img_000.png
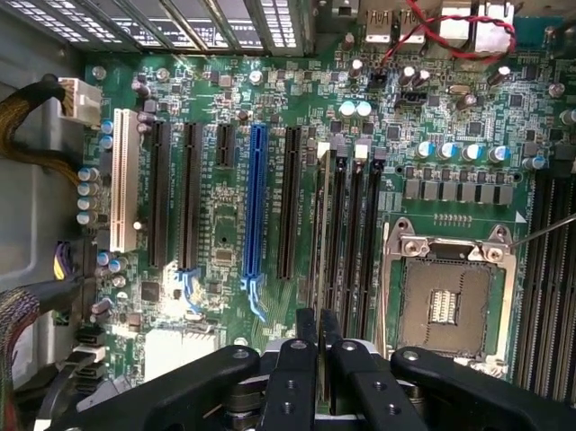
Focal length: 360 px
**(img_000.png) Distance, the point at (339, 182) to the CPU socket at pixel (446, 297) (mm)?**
approx. 93 mm

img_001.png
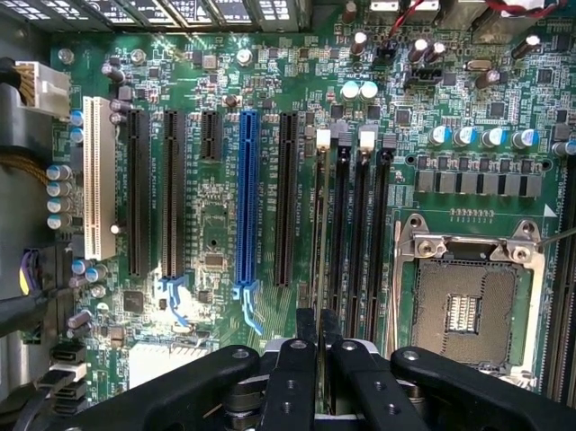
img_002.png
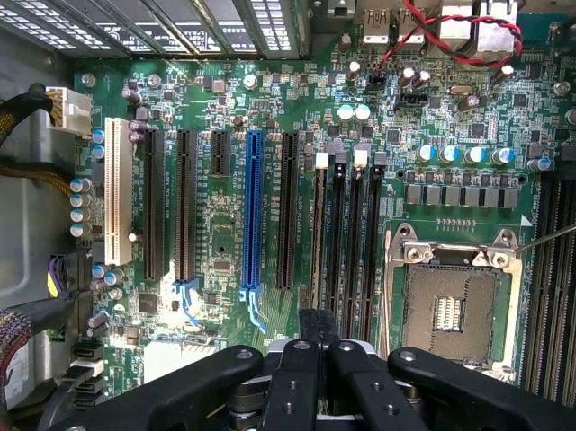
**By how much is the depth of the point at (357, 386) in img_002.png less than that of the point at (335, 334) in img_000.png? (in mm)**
43 mm

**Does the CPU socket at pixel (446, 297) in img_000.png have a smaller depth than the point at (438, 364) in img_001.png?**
no

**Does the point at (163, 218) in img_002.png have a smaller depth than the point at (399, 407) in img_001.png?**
no

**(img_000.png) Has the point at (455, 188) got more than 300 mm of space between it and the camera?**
no

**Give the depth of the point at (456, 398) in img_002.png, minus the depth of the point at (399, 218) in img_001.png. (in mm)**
-95 mm

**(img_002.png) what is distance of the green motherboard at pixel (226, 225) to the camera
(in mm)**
approx. 212 mm

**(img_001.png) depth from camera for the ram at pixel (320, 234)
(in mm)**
approx. 187 mm

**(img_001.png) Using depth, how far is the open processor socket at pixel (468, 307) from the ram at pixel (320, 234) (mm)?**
approx. 86 mm

